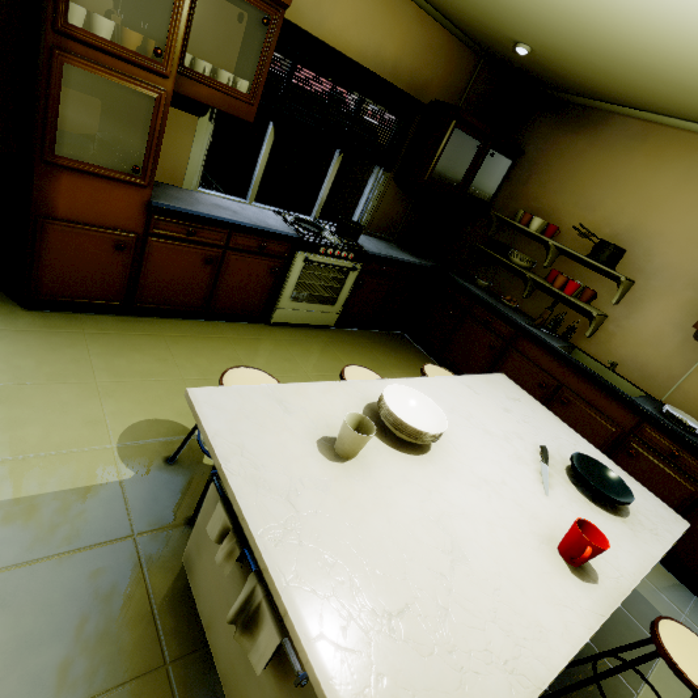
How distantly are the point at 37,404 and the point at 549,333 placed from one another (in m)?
4.05

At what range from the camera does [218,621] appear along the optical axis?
1.35 m

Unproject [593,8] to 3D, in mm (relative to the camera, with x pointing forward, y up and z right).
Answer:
(2478, 1960, 1396)

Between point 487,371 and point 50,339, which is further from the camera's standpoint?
point 487,371

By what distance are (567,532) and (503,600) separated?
42cm

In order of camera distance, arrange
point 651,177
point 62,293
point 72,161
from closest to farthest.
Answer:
point 72,161, point 62,293, point 651,177

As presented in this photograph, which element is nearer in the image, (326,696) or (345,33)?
(326,696)

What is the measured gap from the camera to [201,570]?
57.3 inches

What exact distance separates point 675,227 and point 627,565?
3.17 meters

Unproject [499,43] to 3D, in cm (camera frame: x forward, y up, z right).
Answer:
(369, 265, 129)

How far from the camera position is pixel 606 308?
13.1 ft

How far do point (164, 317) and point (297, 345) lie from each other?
1.12 metres

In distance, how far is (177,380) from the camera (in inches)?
102

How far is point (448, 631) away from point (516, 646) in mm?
201

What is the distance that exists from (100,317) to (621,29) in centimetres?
374

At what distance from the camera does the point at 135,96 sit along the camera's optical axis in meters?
2.61

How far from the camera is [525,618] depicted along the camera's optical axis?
120 centimetres

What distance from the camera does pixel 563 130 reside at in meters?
4.27

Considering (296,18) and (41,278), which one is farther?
(296,18)

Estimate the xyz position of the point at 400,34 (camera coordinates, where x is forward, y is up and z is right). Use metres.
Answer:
(3.53, 2.65, 0.41)

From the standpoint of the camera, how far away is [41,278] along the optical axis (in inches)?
96.6

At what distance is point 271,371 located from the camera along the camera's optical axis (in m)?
3.14

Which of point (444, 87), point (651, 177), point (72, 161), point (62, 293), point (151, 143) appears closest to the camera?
point (72, 161)
